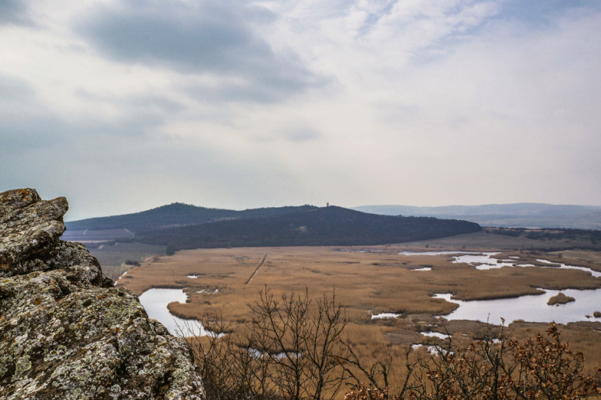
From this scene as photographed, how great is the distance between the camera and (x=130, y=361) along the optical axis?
3656mm

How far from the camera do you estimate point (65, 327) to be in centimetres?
400

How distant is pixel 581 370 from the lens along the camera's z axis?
7552 mm

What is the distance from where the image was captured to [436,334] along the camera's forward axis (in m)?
30.5

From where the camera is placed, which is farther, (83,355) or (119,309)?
(119,309)

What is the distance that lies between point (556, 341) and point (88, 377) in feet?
25.7

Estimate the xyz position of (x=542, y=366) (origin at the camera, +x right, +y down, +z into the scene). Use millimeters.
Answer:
(4676, 3224, 6893)

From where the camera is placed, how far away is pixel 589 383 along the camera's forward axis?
601 centimetres

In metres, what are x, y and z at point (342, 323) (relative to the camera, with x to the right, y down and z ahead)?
(3.64, 10.73, 31.23)

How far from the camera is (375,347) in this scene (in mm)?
26153

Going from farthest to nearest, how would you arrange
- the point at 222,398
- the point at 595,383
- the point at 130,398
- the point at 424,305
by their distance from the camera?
1. the point at 424,305
2. the point at 222,398
3. the point at 595,383
4. the point at 130,398

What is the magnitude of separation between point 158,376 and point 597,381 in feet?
24.2

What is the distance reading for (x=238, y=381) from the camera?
9.24 m

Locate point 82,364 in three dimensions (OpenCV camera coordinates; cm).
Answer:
(-206, 156, 345)

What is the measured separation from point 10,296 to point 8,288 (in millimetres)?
140

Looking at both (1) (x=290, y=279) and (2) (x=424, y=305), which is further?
(1) (x=290, y=279)

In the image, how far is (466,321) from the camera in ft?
112

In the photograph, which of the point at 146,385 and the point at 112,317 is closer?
the point at 146,385

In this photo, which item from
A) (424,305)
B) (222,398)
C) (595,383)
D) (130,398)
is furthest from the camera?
(424,305)

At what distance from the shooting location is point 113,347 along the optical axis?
3.66 m

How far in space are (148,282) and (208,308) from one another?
2395 cm

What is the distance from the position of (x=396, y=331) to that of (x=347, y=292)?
17787 millimetres

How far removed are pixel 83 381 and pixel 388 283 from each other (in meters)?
56.7
